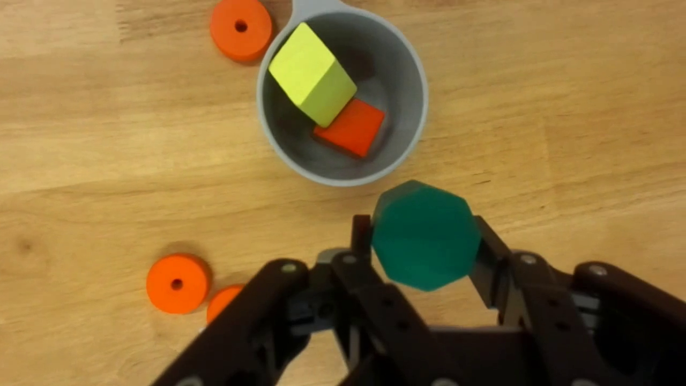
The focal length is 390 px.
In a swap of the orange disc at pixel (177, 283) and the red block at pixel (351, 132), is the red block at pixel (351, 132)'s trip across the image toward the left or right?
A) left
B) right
A
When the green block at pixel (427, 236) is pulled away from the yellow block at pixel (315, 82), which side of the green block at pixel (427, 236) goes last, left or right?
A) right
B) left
B
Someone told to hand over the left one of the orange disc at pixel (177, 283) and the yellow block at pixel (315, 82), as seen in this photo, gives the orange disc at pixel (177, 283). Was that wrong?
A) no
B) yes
A
